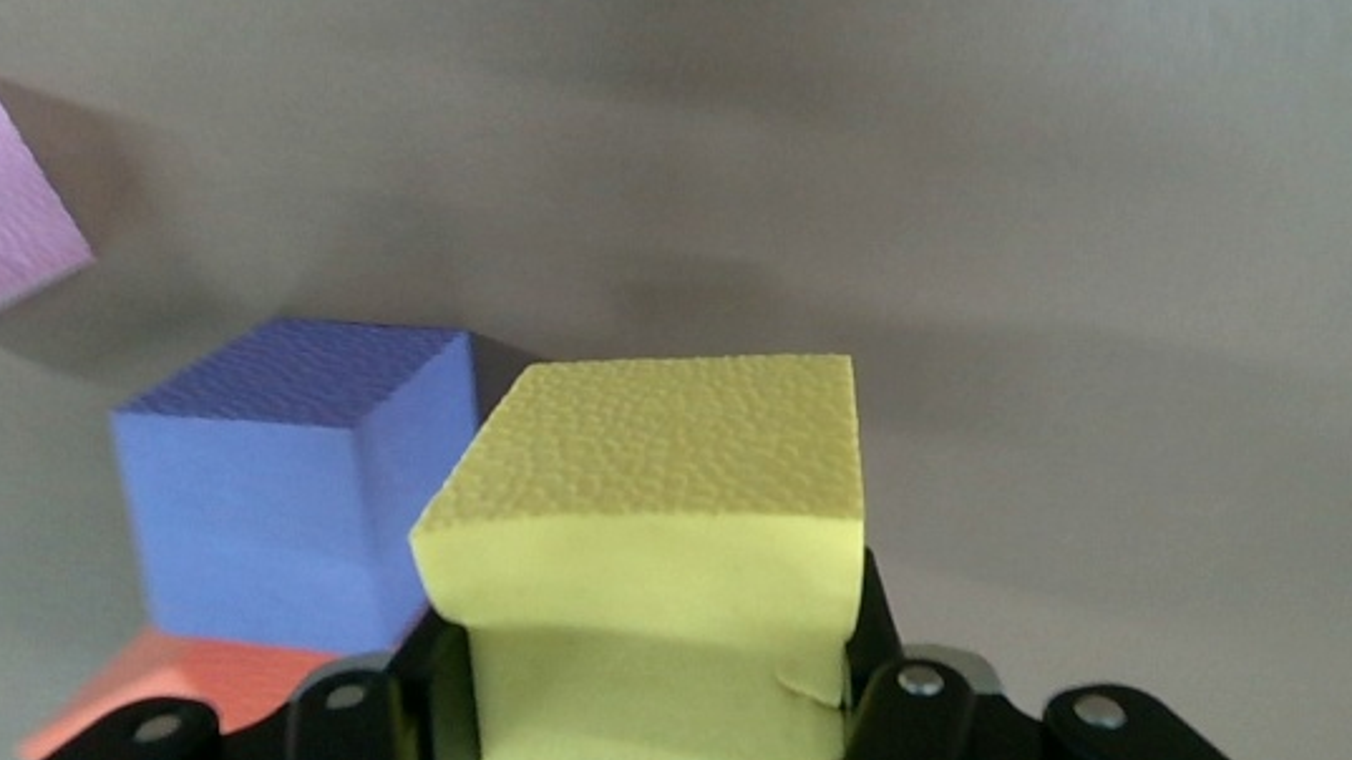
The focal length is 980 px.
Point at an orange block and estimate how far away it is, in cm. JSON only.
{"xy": [240, 680], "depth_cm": 25.0}
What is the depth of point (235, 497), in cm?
21.9
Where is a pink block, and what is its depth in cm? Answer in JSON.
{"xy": [1, 235], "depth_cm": 25.3}
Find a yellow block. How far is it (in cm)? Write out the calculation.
Position in the image: (643, 537)
Edges: (431, 597), (857, 597)
Size in the image = 857 - 431 = 426 px
Physical size ≈ 5.5 cm
Depth = focal length × physical size / size in the image = 980 × 5.5 / 426 = 12.7 cm
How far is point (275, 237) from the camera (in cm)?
26.5
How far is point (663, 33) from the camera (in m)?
0.230
